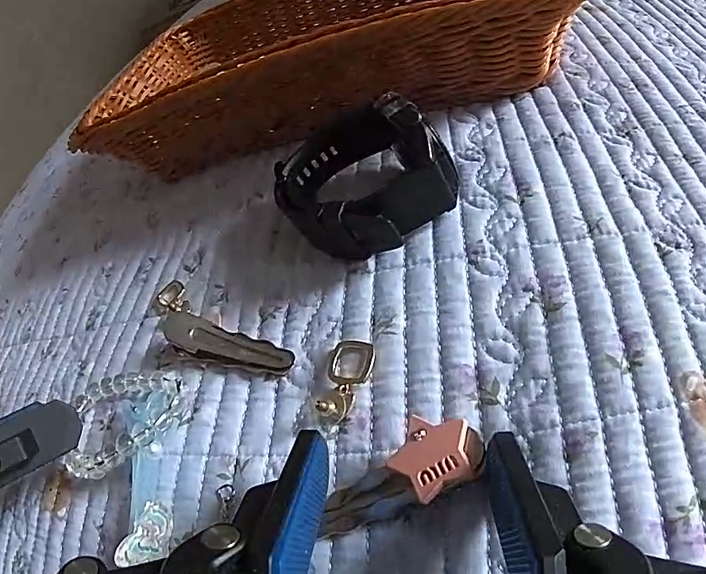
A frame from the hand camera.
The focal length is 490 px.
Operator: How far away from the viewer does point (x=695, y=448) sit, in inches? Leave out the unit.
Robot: 3.8
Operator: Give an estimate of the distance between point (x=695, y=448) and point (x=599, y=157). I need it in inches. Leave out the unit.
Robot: 4.9
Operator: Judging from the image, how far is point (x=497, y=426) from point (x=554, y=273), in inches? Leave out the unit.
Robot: 2.2
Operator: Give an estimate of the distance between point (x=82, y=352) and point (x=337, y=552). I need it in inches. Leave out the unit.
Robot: 6.4
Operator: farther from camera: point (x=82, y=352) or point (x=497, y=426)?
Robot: point (x=82, y=352)
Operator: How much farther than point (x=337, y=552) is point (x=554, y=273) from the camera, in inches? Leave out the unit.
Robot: 1.2
